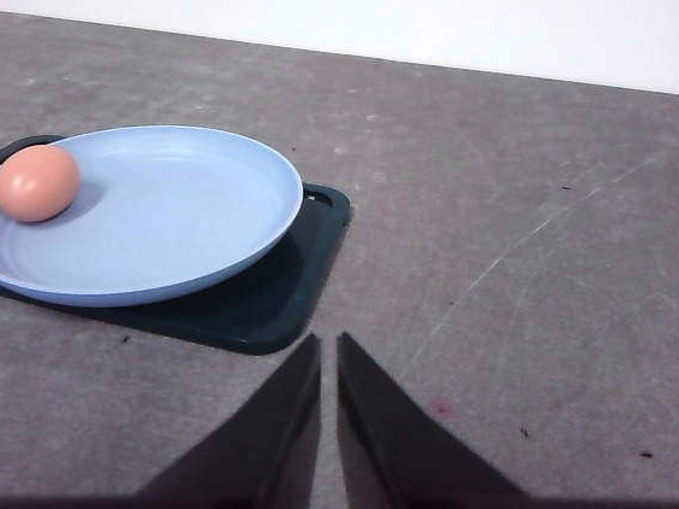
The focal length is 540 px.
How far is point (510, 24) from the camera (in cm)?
66.3
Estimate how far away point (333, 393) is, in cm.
25.7
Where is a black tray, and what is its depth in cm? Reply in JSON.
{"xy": [256, 312], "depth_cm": 29.1}
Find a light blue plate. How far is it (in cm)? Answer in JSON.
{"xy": [177, 208], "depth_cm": 36.5}
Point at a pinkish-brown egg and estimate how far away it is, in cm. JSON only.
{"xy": [39, 180], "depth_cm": 32.5}
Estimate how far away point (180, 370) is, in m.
0.26
